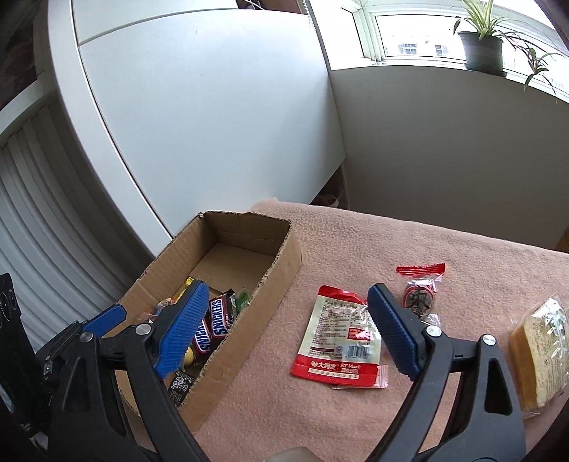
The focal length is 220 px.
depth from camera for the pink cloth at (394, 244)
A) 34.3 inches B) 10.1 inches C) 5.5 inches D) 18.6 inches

B

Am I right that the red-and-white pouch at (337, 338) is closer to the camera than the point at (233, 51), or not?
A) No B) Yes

B

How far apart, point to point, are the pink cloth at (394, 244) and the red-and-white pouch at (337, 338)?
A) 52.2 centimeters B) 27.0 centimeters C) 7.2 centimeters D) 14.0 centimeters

D

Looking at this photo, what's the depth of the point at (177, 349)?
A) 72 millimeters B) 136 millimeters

A

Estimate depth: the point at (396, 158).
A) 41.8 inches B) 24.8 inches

B

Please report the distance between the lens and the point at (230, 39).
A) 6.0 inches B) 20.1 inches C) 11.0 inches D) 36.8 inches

C

